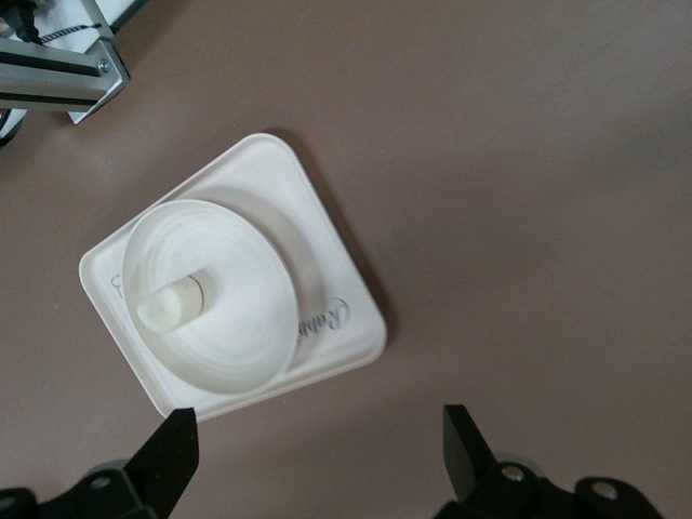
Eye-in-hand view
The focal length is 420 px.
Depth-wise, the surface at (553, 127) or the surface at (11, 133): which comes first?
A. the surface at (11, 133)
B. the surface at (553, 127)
B
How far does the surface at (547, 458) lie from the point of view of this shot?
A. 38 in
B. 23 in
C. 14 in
C
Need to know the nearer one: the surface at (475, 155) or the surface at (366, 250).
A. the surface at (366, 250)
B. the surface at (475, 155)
B
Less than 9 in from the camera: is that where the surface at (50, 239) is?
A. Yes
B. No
B
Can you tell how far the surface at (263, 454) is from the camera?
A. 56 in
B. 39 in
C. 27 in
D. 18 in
D
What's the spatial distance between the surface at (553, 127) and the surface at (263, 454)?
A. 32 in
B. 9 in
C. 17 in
C
